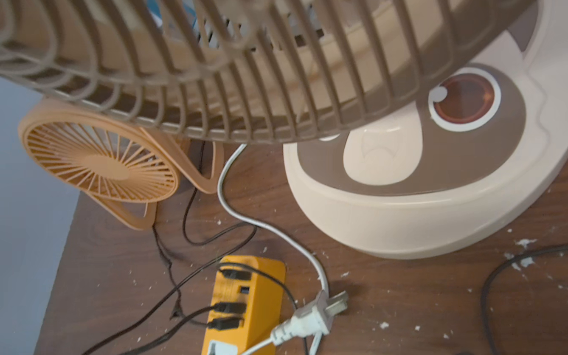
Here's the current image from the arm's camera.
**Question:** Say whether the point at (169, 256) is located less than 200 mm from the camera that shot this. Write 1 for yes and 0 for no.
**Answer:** 0

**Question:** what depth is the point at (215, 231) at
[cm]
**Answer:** 31.5 cm

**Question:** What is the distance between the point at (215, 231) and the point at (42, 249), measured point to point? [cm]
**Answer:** 47.9 cm

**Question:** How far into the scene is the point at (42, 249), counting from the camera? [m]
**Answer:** 0.607 m

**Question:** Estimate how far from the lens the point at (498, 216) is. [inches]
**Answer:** 5.1 in

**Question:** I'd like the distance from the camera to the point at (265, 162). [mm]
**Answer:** 298 mm

